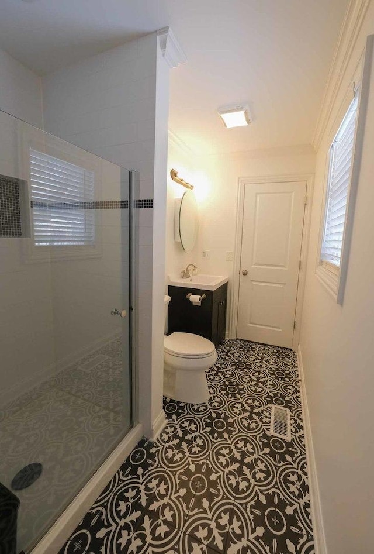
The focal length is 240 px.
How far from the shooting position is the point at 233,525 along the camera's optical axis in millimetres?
1101

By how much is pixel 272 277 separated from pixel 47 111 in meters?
2.67

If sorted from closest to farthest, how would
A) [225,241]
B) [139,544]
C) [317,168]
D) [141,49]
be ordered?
1. [139,544]
2. [141,49]
3. [317,168]
4. [225,241]

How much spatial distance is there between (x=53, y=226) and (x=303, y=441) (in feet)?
6.87

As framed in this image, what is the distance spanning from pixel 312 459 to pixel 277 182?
259 cm

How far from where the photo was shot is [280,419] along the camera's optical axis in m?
1.76

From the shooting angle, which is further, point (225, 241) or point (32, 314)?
point (225, 241)

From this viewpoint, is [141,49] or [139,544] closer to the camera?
[139,544]

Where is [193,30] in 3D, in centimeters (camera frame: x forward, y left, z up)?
(128, -4, 134)

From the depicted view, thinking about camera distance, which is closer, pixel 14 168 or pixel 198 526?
pixel 198 526

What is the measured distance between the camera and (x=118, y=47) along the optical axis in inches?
55.9

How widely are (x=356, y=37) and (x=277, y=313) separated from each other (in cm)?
241

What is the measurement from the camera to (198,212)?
123 inches

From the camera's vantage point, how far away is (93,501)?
1159mm

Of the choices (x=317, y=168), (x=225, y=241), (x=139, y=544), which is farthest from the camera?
(x=225, y=241)

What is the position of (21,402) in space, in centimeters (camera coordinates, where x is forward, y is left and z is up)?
(135, 95, -72)

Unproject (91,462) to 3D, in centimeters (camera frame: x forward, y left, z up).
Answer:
(127, 52, -100)

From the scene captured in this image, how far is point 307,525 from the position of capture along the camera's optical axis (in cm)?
111

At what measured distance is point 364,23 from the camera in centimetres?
102

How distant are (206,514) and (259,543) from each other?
0.81 ft

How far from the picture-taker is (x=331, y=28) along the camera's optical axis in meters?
1.22

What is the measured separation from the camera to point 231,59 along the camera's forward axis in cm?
145

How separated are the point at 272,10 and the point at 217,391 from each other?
8.18 feet
